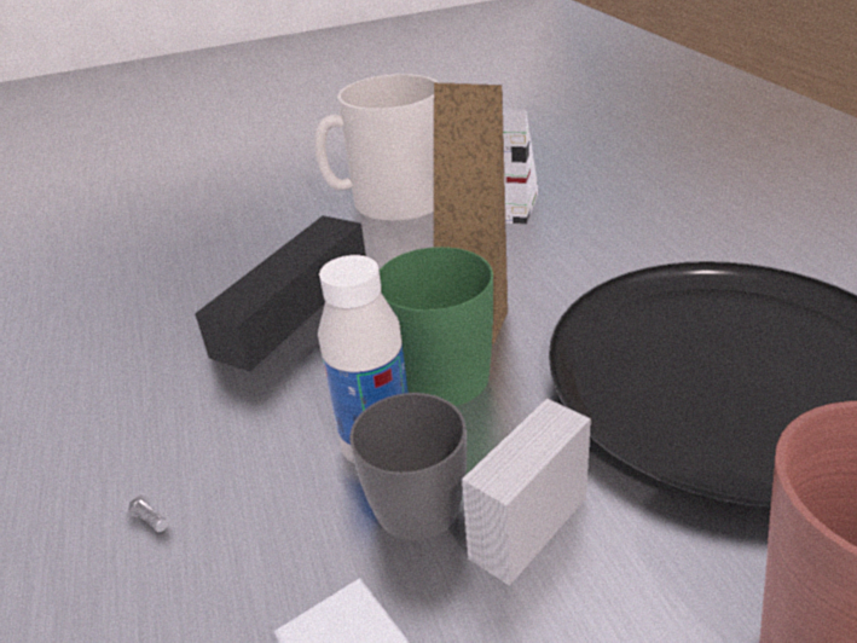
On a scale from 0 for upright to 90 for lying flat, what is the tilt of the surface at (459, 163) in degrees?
13
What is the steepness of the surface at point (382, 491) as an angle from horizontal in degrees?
87
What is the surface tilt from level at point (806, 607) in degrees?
84
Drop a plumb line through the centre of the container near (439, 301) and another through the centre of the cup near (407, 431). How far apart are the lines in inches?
4.4
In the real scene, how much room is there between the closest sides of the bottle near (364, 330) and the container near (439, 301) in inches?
0.5
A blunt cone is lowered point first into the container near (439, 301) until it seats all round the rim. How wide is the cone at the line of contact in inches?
2.7
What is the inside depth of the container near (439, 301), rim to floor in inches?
2.8
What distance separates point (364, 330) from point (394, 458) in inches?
3.2
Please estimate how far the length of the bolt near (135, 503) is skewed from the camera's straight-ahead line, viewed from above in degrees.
47
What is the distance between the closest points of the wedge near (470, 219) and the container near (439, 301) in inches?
0.4
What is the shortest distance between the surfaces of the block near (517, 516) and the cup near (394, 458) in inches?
0.5
